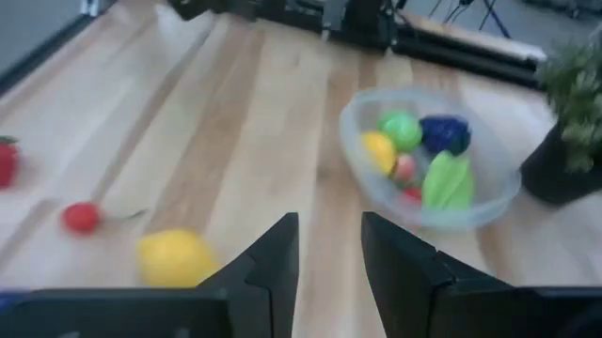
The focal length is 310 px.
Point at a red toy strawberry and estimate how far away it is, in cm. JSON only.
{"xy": [9, 150], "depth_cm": 24.0}
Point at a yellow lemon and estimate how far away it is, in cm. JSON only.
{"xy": [176, 257], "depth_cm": 20.1}
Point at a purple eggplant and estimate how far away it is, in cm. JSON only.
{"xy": [446, 130], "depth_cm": 33.2}
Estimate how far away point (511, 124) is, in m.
0.447
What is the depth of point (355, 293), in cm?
25.0
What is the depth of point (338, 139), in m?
0.354
